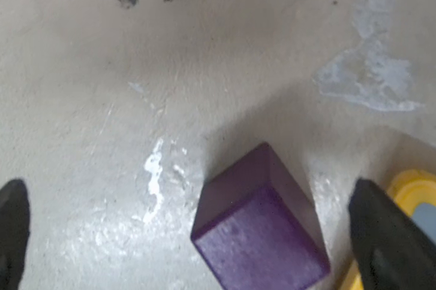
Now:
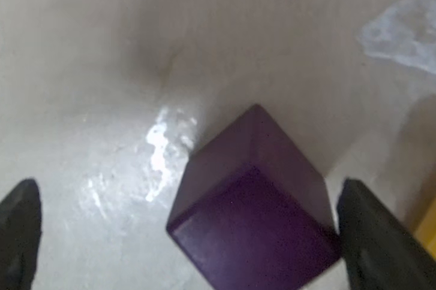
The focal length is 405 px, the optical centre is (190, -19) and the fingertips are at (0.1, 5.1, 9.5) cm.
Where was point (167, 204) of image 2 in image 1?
[161, 225]
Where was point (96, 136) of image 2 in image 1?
[102, 165]
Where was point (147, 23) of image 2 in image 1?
[147, 68]
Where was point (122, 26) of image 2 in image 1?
[126, 70]
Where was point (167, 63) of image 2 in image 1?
[162, 101]
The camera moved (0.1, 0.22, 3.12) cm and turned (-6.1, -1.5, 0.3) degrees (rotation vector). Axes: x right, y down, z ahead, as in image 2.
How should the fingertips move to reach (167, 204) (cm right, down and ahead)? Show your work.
Match in image 1: (161, 225)
Lens distortion: small, but non-square pixels can throw off triangulation
Estimated depth ≈ 13.0 cm
Right of the camera ≈ -0.7 cm
Down from the camera ≈ 6.7 cm
From the fingertips = (right, down, depth) − fingertips = (-0.7, 6.7, 13.0) − (0.1, 5.1, 9.5) = (-0.8, 1.6, 3.5) cm
If I closed now, would that point be between the fingertips? no
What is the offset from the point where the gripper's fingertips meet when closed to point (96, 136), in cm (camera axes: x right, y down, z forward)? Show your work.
Match in image 1: (102, 165)
Lens distortion: small
Corrected for the turn = (102, 165) rotated by (6.1, 1.5, -0.3) degrees = (117, 115)
Disparity in x = 117 − 96 = 21 px
Pixels from centre = 117 − 190 = -73 px
Depth = (focal length × move right − pixels from centre × move ahead) ÷ disparity = (405 × 0.1 − (-73) × 3.12) ÷ 21 = (40.5 − (-227.76)) ÷ 21 = 268.26 ÷ 21 = 12.8 cm
Right of the camera ≈ -3.0 cm
Down from the camera ≈ 4.6 cm
From the fingertips = (right, down, depth) − fingertips = (-3.0, 4.6, 12.8) − (0.1, 5.1, 9.5) = (-3.1, -0.5, 3.3) cm
If I closed now, would that point be between the fingertips? no
